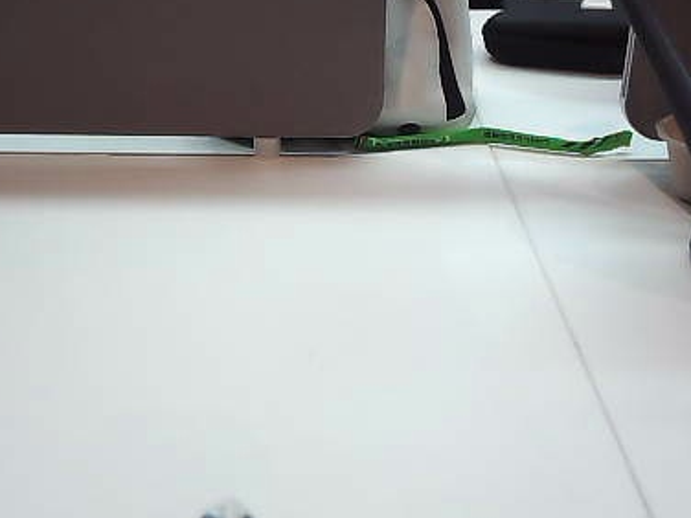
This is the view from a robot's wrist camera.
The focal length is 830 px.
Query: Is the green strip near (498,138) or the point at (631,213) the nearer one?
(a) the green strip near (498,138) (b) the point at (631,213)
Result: b
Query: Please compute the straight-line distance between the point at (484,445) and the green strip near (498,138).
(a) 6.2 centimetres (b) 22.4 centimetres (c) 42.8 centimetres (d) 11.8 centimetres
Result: c
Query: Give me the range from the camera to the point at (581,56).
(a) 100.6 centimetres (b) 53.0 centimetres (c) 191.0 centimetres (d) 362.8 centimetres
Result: a
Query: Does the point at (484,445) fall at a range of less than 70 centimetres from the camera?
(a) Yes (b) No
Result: a
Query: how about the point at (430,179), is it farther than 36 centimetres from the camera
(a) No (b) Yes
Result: b
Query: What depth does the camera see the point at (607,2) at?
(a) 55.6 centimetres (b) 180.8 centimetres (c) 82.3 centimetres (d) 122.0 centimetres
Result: d
